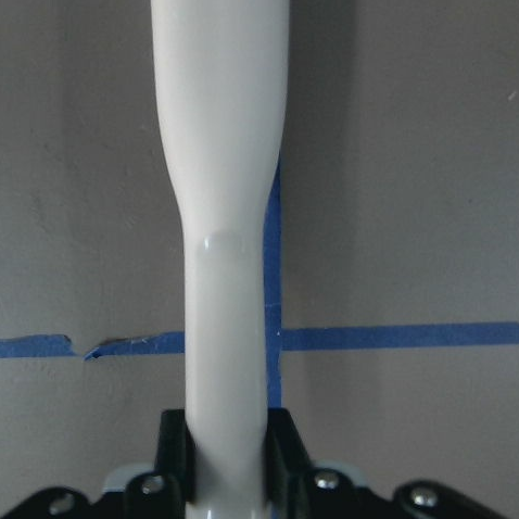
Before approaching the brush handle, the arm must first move 0.1 inches left and 4.6 inches up.
